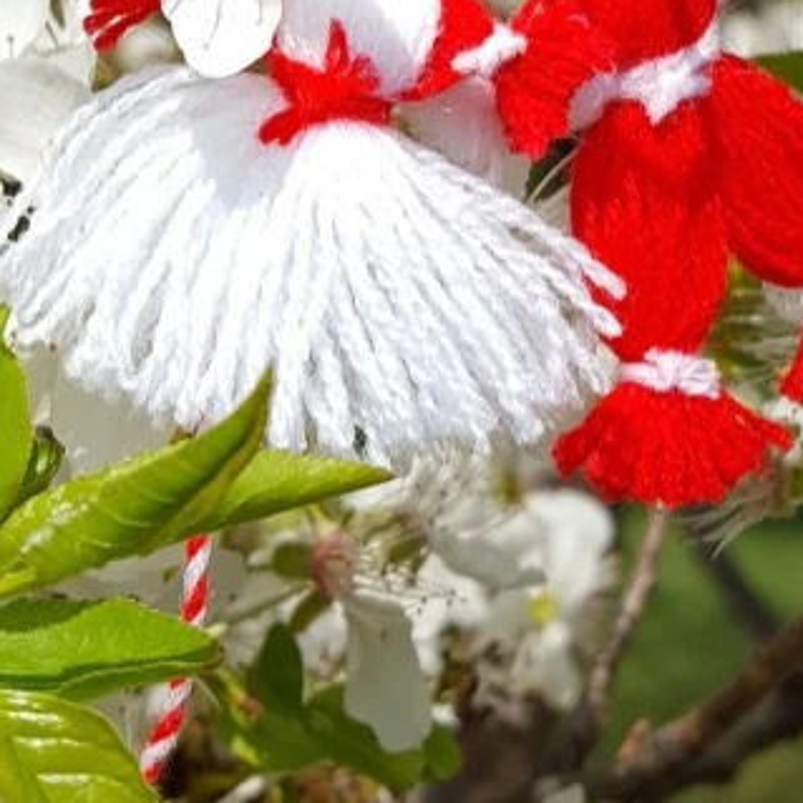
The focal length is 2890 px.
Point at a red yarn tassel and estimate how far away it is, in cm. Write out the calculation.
Pixel: (668, 446)
Opposite edges: (552, 451), (789, 441)
Size in pixels = √((789 - 552)² + (451 - 441)²) = 237 px
Actual size ≈ 1.6 cm
Distance = focal length × actual size / size in pixels = 2890 × 1.6 / 237 = 19.5 cm
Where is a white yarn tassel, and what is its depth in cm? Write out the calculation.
Pixel: (298, 275)
Opposite edges: (16, 205), (610, 366)
Size in pixels = √((610 - 16)² + (366 - 205)²) = 615 px
Actual size ≈ 4.0 cm
Distance = focal length × actual size / size in pixels = 2890 × 4.0 / 615 = 18.8 cm
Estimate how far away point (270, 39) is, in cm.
19.2
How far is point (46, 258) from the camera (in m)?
0.189
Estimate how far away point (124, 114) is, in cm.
19.4
